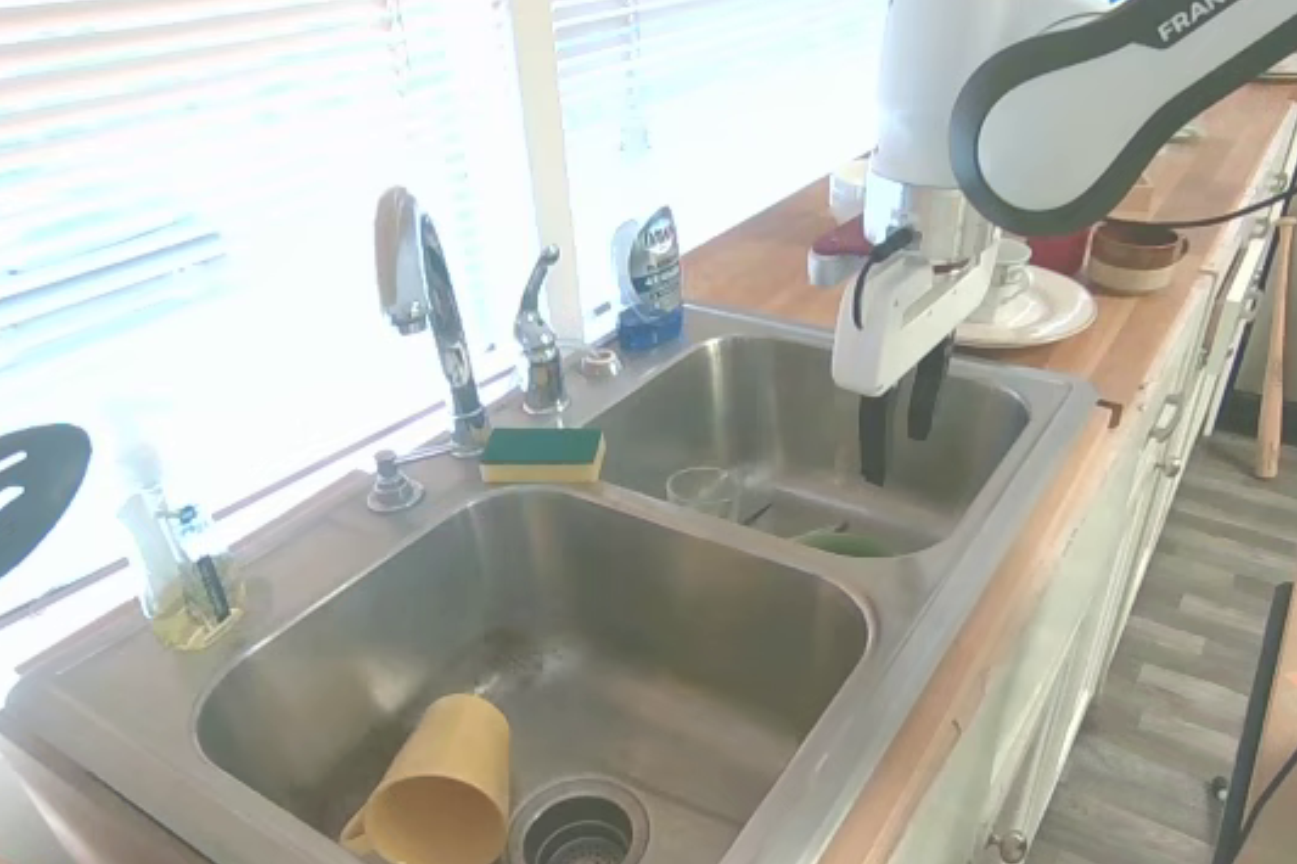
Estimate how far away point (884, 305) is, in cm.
60.4
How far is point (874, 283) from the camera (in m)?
0.61
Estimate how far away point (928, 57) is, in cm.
56.7
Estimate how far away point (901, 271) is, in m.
0.62
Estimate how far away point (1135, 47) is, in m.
0.46
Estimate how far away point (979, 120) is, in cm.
49.7
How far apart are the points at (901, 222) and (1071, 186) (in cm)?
15.1
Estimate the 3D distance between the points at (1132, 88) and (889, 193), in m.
0.18
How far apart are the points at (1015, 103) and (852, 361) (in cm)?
19.2
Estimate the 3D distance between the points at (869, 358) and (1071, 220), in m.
0.15
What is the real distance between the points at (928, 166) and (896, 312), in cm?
9.1
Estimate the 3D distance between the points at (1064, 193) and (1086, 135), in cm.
3.0
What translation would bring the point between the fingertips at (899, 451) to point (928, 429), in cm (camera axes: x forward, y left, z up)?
2.2, -2.8, 1.9
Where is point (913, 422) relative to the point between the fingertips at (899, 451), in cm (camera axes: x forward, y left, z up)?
2.6, -1.7, 2.5
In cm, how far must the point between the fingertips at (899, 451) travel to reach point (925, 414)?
4.2
